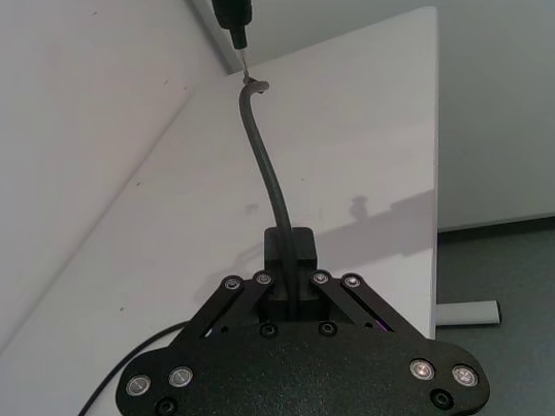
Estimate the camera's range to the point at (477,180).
Roughly 1152 mm

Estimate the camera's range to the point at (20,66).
Roughly 612 mm

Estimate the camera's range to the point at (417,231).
Roughly 369 mm

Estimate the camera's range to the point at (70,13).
Roughly 699 mm

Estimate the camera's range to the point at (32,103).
Roughly 625 mm

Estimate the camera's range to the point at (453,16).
Roughly 887 mm

